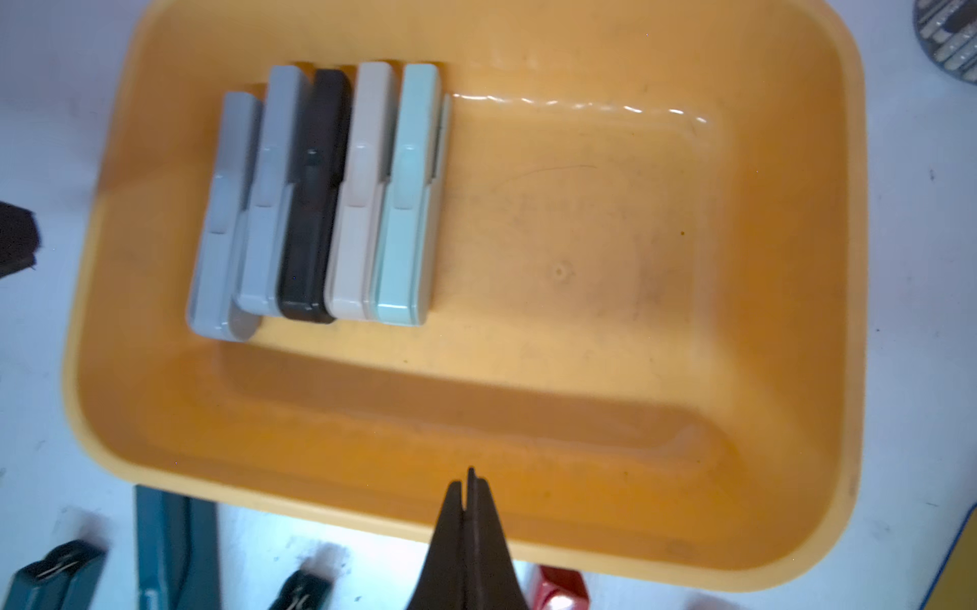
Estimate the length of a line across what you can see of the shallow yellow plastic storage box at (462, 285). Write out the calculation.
True size: about 37.0 cm
Edges: (81, 273), (864, 298)
Size in pixels = sqrt((864 - 81)^2 + (298 - 273)^2) = 783 px
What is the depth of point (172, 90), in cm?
20.9
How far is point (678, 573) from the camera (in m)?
0.135
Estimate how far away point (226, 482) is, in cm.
15.5
